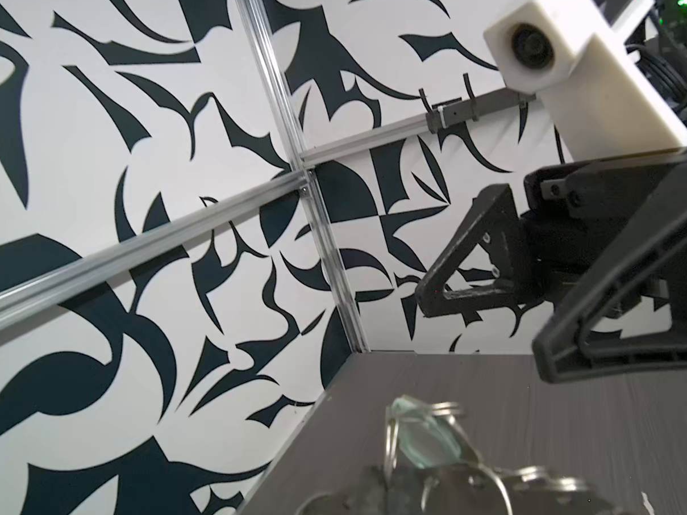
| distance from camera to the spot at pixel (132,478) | 53.3 centimeters. |
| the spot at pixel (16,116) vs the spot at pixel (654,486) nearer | The spot at pixel (654,486). |
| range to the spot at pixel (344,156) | 82.8 centimeters. |
